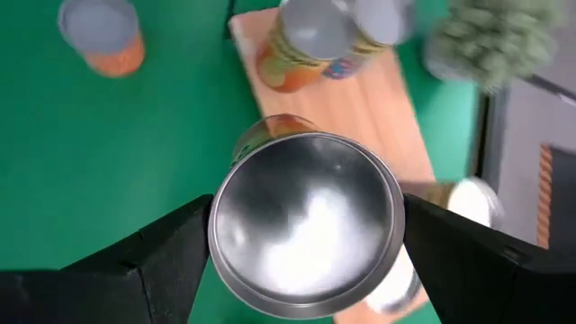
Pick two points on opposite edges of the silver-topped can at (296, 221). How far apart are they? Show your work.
True span ≈ 6.7 cm
Endpoints: (220, 188), (392, 263)
Span in pixels = √((392 - 220)² + (263 - 188)²) = 188 px
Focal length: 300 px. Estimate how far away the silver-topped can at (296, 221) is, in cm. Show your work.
Depth = focal length × true span / span in pixels = 300 × 6.7 / 188 = 10.7 cm
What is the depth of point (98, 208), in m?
0.307
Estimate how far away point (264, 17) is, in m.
0.333
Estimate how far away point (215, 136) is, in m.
0.350
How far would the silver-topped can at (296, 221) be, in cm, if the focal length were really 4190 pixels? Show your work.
Depth = focal length × true span / span in pixels = 4190 × 6.7 / 188 = 149.3 cm
